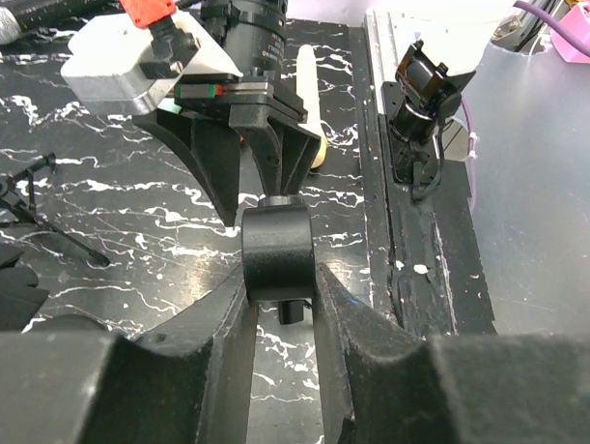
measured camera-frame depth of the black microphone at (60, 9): 60.7 cm
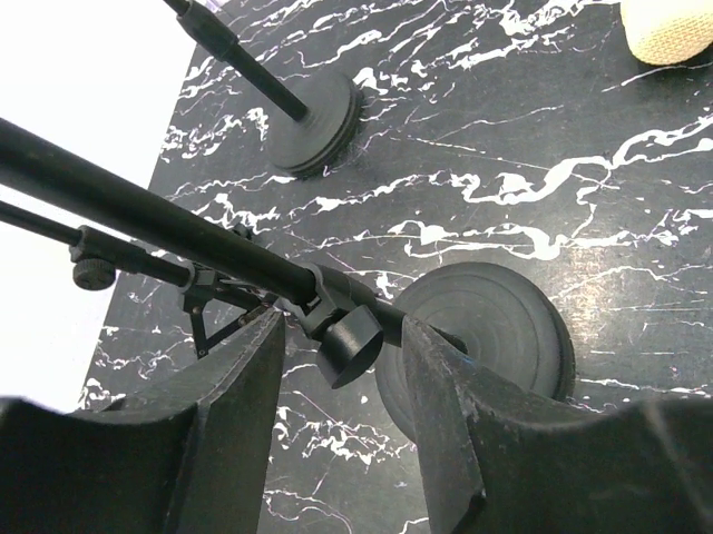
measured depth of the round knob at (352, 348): 13.2 cm
